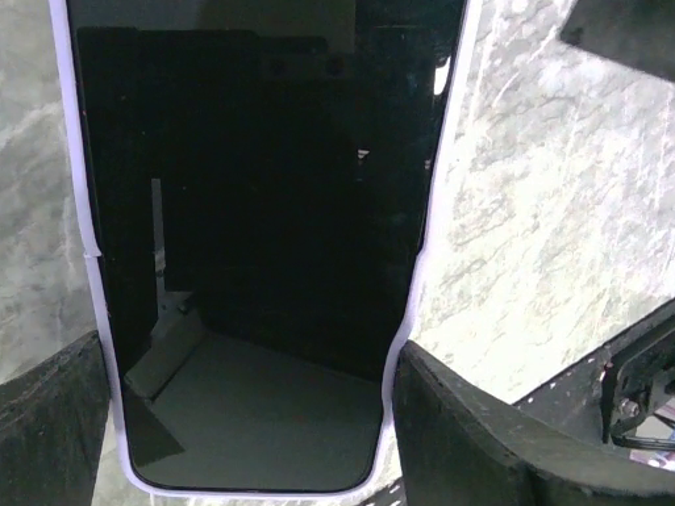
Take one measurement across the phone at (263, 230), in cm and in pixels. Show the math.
Physical size ≈ 7.5 cm
Edge pixels: (82, 230), (437, 230)
Size in the image = 437 − 82 = 355 px
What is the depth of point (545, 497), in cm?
6.5
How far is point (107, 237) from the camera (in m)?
0.121
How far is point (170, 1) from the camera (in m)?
0.100
